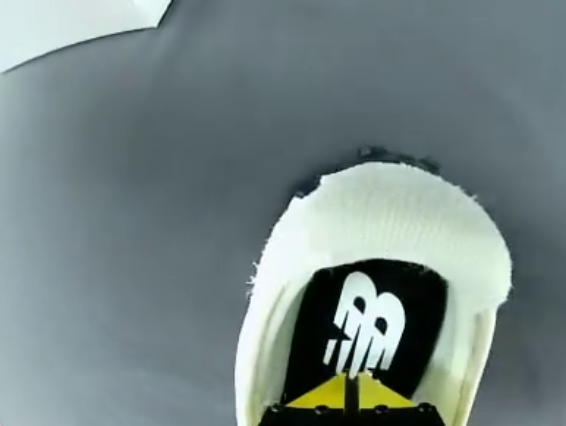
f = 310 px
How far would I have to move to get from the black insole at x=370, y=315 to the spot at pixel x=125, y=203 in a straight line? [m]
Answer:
approximately 0.169 meters
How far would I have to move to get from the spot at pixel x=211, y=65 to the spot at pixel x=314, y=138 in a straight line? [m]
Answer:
approximately 0.085 meters
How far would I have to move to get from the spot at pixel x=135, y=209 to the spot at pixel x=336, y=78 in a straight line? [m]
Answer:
approximately 0.145 meters
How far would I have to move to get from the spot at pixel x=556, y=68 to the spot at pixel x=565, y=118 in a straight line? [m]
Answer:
approximately 0.038 meters
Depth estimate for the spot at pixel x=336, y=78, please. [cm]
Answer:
approximately 15.9 centimeters
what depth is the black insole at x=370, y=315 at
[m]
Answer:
approximately 0.114 meters
